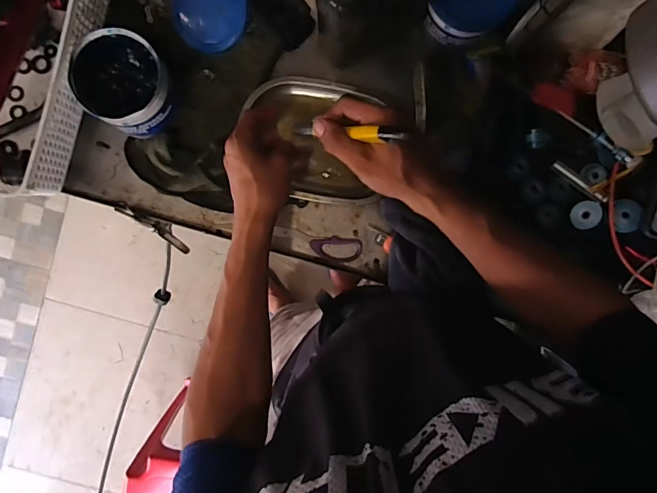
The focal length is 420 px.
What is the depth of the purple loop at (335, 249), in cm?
58.5
